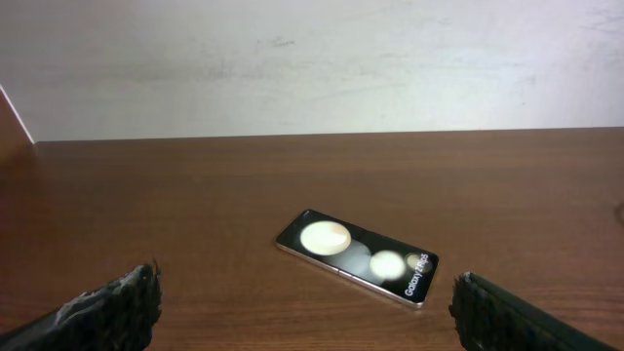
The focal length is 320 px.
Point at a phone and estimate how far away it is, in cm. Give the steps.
Position in the image: (388, 266)
Opposite edges: (286, 228), (430, 283)
Size in the image = √((430 − 286)² + (283 − 228)²) = 154 px
True size ≈ 16.7 cm
Depth = focal length × true size ÷ size in the image = 320 × 16.7 ÷ 154 = 34.7 cm
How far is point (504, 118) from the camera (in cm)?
61.0
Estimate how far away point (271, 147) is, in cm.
58.0
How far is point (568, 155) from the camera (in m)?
0.522
